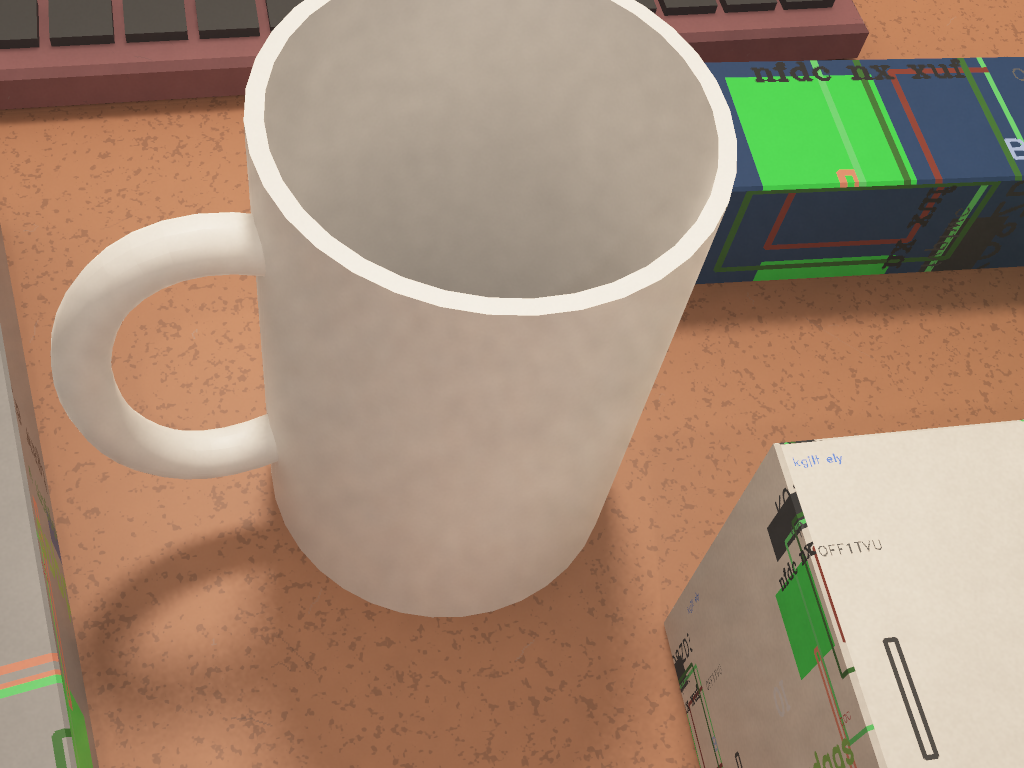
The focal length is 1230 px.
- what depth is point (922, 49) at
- Depth: 15.3 in.
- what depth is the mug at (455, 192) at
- Depth: 10.3 in.
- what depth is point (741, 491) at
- Depth: 11.5 in.
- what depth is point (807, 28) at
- Depth: 14.4 in.
